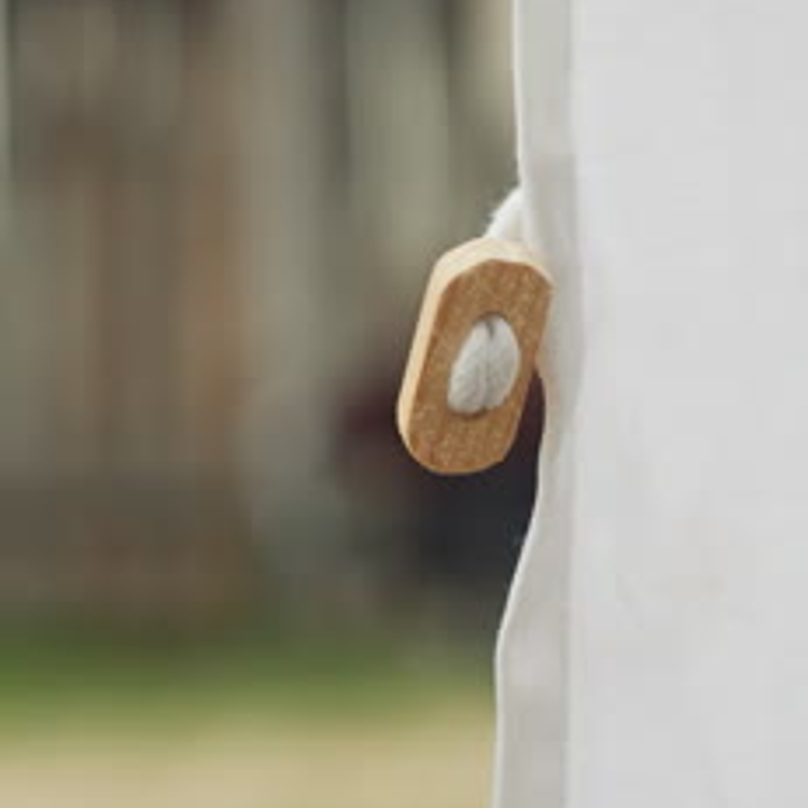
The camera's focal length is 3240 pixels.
The real width of the oval wooden toggle is roughly 21 mm.
Based on the photo, the length of the oval wooden toggle is estimated at 41 mm.
Relative to the camera, the oval wooden toggle sits at a depth of 557 mm.
